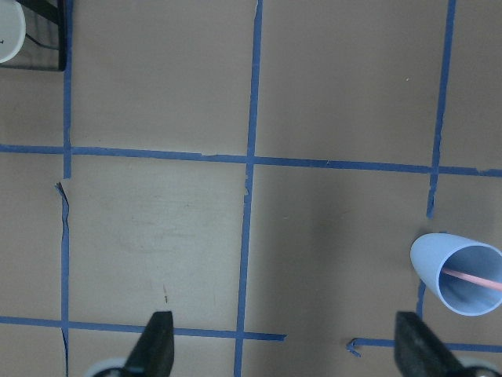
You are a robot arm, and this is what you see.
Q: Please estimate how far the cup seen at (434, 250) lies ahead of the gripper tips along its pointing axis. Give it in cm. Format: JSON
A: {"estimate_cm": 25.3}
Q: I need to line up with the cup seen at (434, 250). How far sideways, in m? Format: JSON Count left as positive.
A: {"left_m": -0.193}
